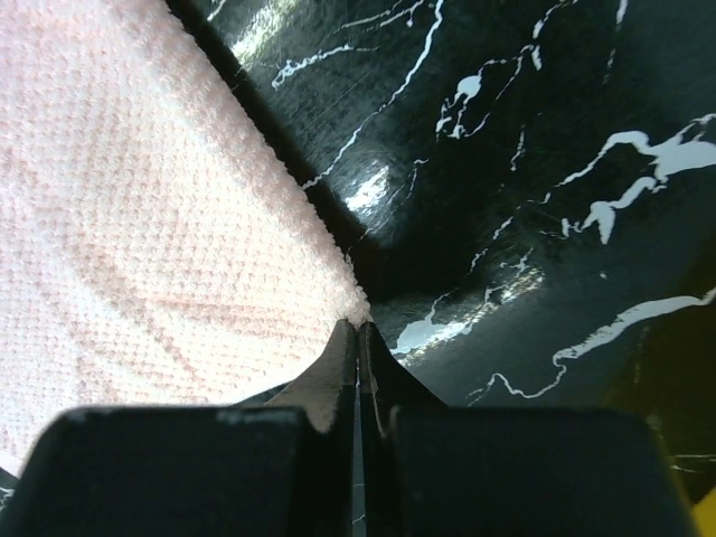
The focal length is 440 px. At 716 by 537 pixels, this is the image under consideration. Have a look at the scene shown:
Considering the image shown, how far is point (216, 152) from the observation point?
14.1 cm

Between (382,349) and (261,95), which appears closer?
(382,349)

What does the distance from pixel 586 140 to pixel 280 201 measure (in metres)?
0.096

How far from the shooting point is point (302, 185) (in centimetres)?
14.9

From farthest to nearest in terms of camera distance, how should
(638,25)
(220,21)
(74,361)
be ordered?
(74,361)
(220,21)
(638,25)

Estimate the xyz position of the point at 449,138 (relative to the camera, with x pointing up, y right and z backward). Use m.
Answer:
(0.041, 0.026, -0.133)

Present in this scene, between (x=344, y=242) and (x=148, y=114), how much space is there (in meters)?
0.076

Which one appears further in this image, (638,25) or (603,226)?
(603,226)

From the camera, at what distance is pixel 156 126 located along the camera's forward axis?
0.464 feet

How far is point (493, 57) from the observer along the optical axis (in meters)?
0.122

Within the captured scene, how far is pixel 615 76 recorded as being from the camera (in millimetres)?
118

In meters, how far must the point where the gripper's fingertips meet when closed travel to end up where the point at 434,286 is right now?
0.031

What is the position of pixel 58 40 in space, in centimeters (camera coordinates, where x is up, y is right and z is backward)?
(7.4, -9.6, -13.7)

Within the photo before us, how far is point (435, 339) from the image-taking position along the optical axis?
163 millimetres

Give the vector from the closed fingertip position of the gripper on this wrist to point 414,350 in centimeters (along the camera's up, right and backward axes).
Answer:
(-1.0, 2.2, -1.8)

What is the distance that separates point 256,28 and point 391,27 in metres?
0.041

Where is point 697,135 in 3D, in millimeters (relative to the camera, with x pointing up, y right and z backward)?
(38, 93, -120)

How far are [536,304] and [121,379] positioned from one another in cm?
16.9

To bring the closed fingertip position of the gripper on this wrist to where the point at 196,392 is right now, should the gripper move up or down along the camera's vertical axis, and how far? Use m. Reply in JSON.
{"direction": "down", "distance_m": 0.030}

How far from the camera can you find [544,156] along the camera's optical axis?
0.426 ft

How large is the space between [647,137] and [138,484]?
0.143 m

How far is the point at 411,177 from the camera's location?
0.141m

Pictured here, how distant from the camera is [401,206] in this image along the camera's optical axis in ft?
0.476

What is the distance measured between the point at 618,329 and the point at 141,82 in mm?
175

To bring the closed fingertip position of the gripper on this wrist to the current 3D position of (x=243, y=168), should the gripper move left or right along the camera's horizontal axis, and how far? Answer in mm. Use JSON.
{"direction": "left", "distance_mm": 37}

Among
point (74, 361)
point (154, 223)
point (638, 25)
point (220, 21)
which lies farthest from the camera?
point (74, 361)

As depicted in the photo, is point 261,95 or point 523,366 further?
point 523,366
